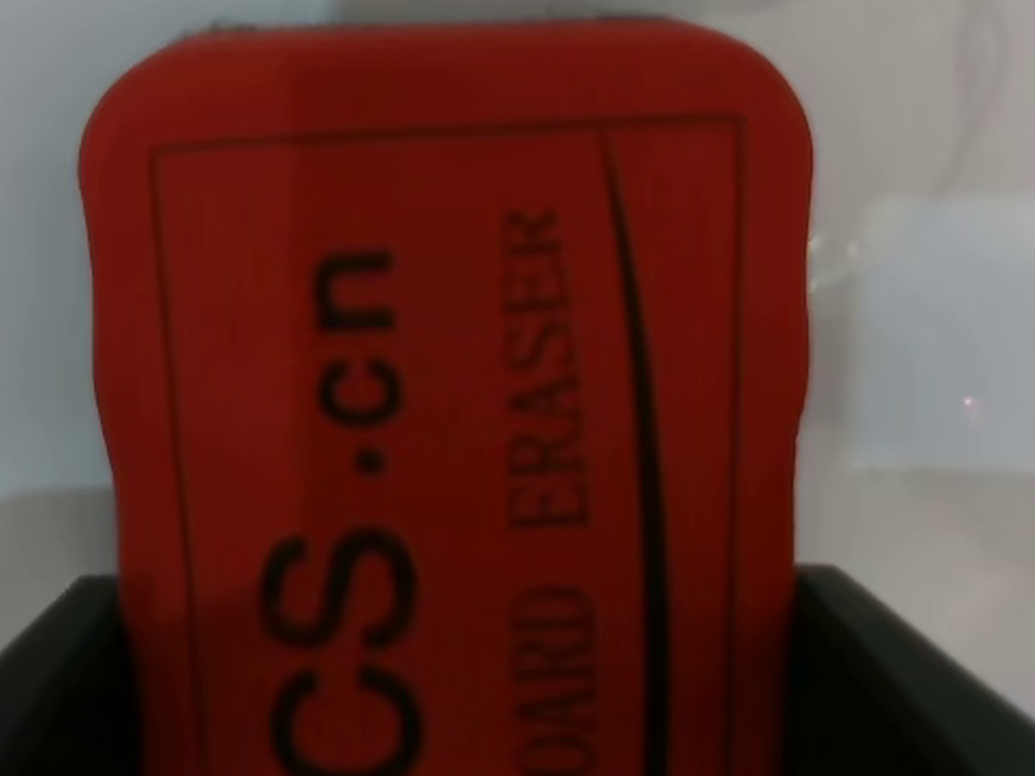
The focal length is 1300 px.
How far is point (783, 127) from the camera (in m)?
0.102
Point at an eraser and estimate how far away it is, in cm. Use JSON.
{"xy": [448, 338], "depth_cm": 10.5}
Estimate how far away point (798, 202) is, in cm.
10.4
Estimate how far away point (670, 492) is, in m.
0.108
